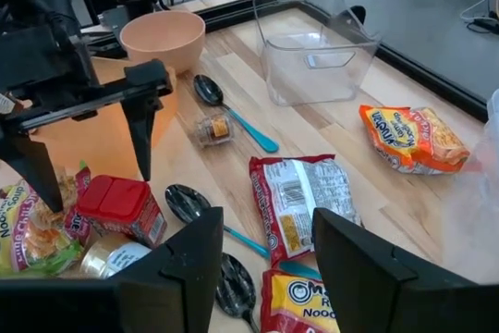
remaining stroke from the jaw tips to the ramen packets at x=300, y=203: 19.9 cm
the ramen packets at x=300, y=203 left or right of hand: Right
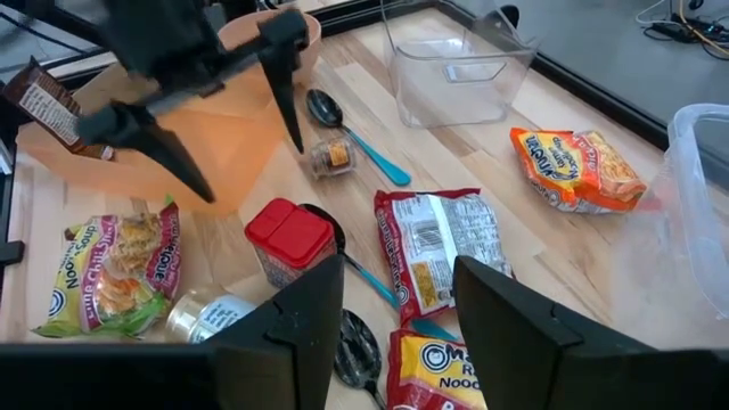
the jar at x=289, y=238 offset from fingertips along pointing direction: 17.0 cm
